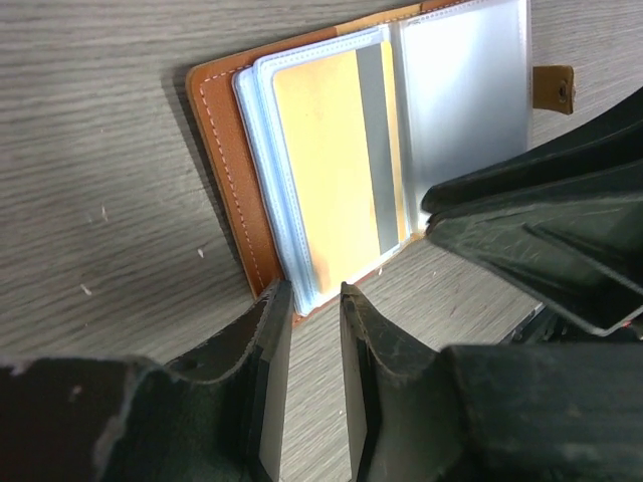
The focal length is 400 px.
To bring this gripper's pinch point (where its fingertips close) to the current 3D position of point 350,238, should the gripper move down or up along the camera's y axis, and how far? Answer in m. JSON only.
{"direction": "up", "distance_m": 0.020}

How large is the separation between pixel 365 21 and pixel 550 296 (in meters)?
0.127

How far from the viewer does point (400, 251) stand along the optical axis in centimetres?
18.9

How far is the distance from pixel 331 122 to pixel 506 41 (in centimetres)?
11.6

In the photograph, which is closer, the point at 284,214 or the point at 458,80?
the point at 284,214

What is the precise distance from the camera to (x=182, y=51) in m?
0.109

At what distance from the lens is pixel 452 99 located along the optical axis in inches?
6.89

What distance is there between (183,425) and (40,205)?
0.082m

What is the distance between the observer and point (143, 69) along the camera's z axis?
4.11 inches

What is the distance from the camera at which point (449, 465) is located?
0.132 ft

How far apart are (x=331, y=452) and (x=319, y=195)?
0.478 feet

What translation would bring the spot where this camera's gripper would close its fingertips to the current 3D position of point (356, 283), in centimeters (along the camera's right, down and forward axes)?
(1.9, 0.0, 3.1)

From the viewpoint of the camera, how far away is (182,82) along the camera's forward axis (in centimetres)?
11.2

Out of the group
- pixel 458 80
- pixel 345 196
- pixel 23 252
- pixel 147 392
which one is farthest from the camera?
pixel 458 80

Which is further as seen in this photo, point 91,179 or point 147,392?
point 91,179

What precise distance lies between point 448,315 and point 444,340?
1.9cm

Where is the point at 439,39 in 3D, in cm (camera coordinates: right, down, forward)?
(4.9, -8.4, 16.2)

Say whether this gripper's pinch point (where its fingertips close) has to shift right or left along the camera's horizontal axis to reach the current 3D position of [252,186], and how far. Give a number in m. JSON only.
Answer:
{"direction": "left", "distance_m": 0.020}

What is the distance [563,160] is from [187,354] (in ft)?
0.500

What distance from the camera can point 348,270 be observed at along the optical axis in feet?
0.543

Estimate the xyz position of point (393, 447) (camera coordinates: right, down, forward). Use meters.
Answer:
(0.011, 0.032, 0.061)

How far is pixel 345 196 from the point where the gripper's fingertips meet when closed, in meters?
0.038

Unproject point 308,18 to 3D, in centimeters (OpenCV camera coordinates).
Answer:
(-0.5, -7.6, 13.2)

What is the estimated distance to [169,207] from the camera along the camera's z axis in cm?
11.9

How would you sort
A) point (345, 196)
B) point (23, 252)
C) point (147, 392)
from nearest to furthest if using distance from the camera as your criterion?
point (147, 392)
point (23, 252)
point (345, 196)

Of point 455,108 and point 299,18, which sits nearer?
point 299,18

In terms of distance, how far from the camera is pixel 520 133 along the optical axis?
0.212m
